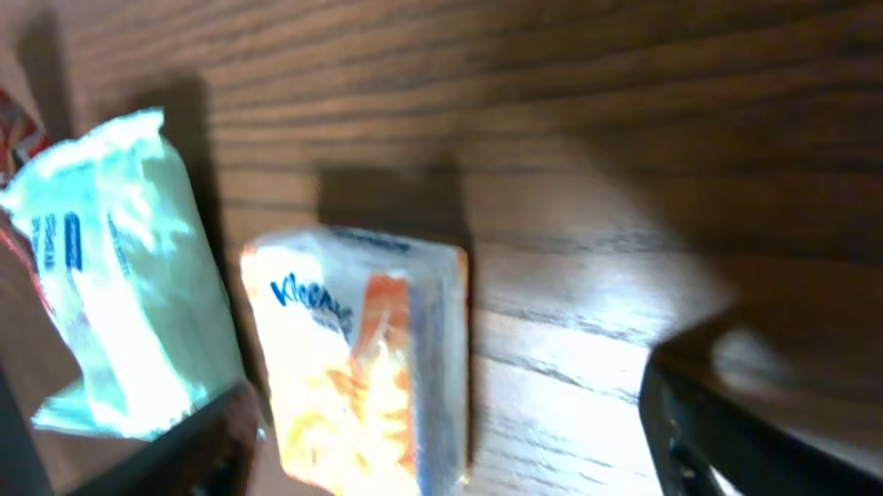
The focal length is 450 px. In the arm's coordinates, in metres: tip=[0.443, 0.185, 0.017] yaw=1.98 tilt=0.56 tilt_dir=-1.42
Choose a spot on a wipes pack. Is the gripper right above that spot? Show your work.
Wipes pack: at (356, 291)
Where the gripper would land: (465, 380)
Gap right in the picture ~ -0.018 m
Gap up in the picture ~ 0.023 m
Picture right, in the arm's axes = (cos(yaw), sin(yaw)) = (cos(1.98), sin(1.98)) = (-0.398, 0.917)
Picture up, in the arm's axes = (-sin(yaw), cos(yaw)) = (-0.917, -0.398)
Move = gap right * picture right + gap up * picture up = -0.018 * (-0.398, 0.917) + 0.023 * (-0.917, -0.398) = (-0.014, -0.026) m
New position = tip + move = (0.443, 0.185) + (-0.014, -0.026) = (0.429, 0.159) m
Length of the move = sqrt((-0.014)**2 + (-0.026)**2) = 0.030 m
Lined up (within 0.02 m)? 0.030 >= 0.02, so no
